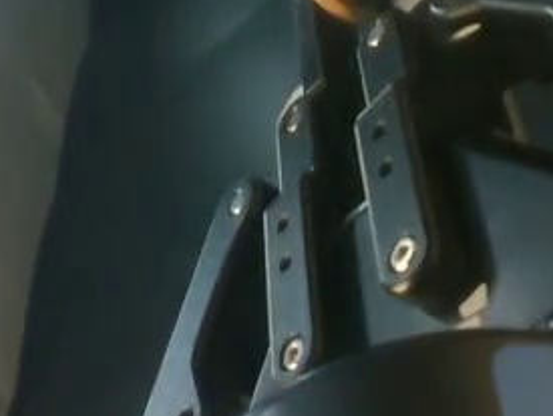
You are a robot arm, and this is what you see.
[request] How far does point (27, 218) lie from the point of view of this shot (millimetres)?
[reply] About 2794 mm from the camera.
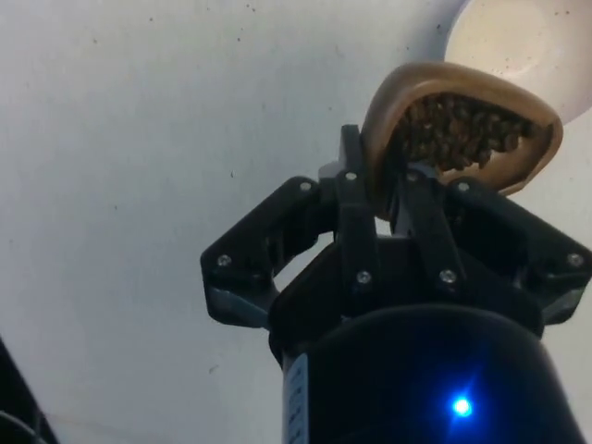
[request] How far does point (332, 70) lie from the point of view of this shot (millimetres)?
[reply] About 438 mm from the camera.
